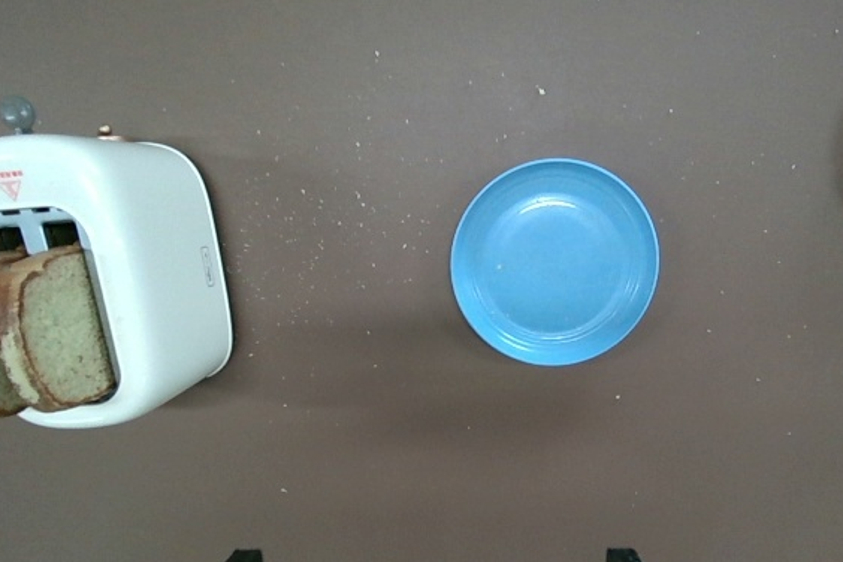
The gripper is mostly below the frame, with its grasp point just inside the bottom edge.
Are my finger tips less than 0.2 m off from the blue plate seen at column 555, row 256? Yes or no?
Answer:
no
Camera view: the bread slice seen at column 44, row 313 left or right of the gripper?
Answer:
left
how far to strafe and how far to raise or lower to aim at the toaster seen at column 124, row 199
I need it in metres. No need to be exact.
Answer:
left 0.25; up 0.14
